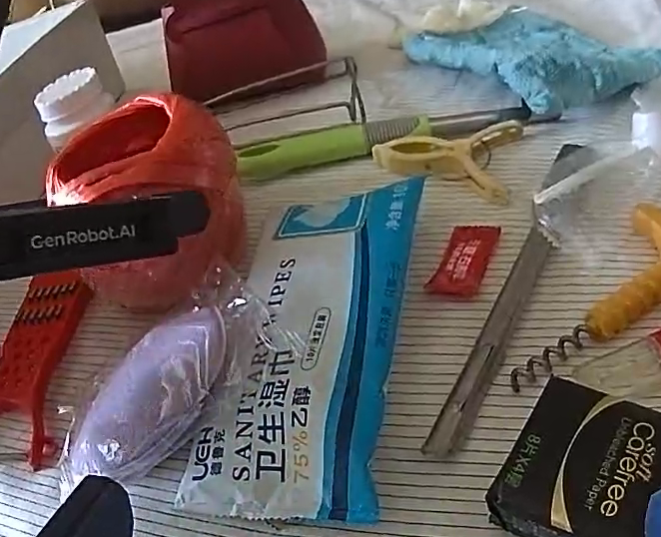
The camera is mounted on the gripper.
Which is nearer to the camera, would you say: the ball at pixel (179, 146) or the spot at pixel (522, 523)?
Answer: The spot at pixel (522, 523)
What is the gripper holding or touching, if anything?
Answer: Nothing that can be clearly seen
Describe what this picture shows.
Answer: Various household items, including a pack of sanitary wipes, a ball of red twine, a yellow clip, a corkscrew-like tool and a black pack of tissues, lie on a striped cloth with black gripper jaws at the left.
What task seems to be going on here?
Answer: The open gripper seems to be moving over a cluttered surface, perhaps to pick up or sort an item.
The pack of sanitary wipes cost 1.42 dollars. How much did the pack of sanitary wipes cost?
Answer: The pack of sanitary wipes cost 1.42 dollars.
